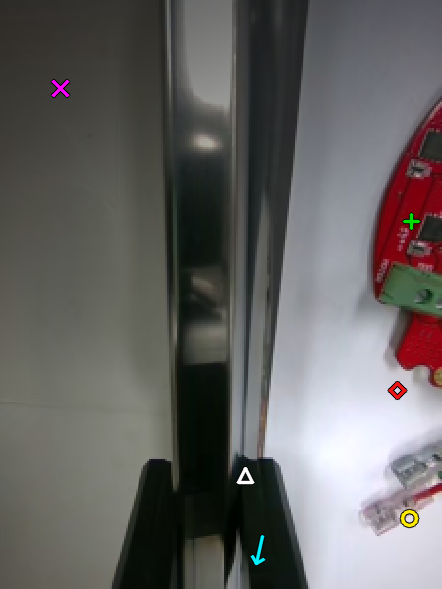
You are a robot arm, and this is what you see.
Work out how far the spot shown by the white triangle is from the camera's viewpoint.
It's 3.5 inches away.
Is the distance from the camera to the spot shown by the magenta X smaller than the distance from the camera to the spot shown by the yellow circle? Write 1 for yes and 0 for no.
1
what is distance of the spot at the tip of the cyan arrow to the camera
Looks like 2.6 inches.
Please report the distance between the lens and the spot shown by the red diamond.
The camera is 4.8 inches from the spot shown by the red diamond.
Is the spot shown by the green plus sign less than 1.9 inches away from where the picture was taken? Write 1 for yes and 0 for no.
0
